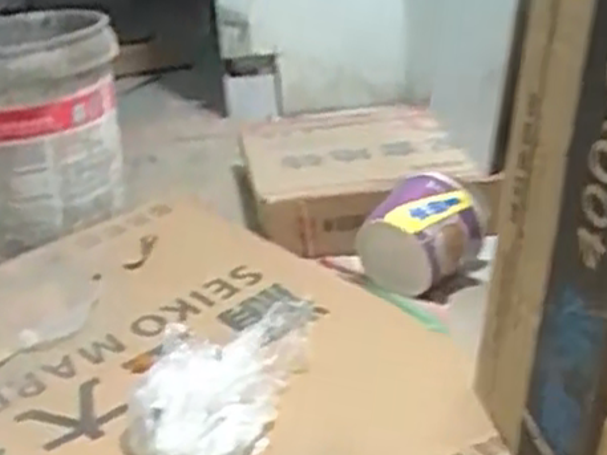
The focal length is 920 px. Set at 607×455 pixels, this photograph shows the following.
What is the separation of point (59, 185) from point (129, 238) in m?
0.13

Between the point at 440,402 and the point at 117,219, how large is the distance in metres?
0.62

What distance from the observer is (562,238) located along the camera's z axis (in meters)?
0.83

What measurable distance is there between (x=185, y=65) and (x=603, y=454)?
71.11 inches

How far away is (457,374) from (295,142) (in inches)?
25.25

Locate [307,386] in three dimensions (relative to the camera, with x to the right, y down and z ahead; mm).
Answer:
(4, 176, 1021)

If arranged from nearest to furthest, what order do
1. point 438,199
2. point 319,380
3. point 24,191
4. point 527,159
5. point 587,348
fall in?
point 587,348, point 527,159, point 319,380, point 438,199, point 24,191

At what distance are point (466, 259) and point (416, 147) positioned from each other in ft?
0.99

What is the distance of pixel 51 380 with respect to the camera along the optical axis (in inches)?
41.92

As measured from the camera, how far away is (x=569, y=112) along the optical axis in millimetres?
776

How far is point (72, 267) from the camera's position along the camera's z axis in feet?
4.54

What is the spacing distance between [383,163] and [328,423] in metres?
0.61

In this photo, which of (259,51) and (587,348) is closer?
(587,348)

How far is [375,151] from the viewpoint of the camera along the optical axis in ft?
5.04

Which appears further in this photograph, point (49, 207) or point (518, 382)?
point (49, 207)

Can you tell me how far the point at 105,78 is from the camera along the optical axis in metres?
1.45

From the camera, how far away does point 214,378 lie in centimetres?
94.2

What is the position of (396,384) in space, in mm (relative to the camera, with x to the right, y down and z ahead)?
(101, 172, 1018)

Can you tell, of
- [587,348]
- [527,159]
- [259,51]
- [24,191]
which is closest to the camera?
[587,348]

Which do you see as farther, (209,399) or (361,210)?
(361,210)

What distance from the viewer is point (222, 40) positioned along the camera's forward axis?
1880mm

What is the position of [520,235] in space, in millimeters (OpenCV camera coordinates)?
(201, 7, 873)

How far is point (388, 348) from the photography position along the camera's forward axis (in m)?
1.09
